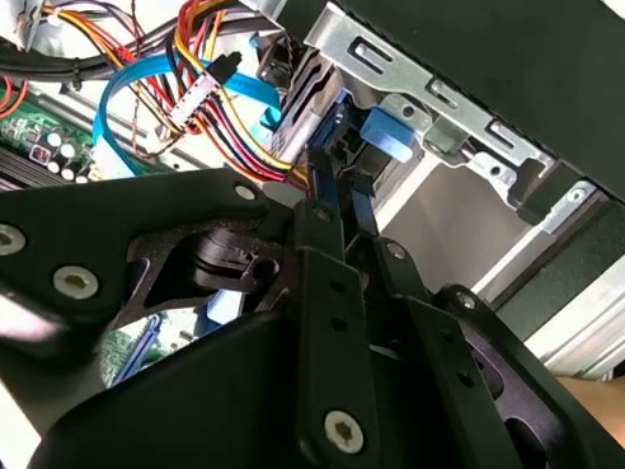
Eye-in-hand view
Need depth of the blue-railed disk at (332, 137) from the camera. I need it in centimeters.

Maybe 16.5 cm.

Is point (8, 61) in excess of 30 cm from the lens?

Nope

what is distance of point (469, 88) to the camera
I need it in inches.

Looks like 5.4 in.

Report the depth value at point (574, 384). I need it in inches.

About 17.5 in from the camera.

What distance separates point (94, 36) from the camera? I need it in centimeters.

It's roughly 22.0 cm from the lens.

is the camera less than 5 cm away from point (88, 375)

Nope

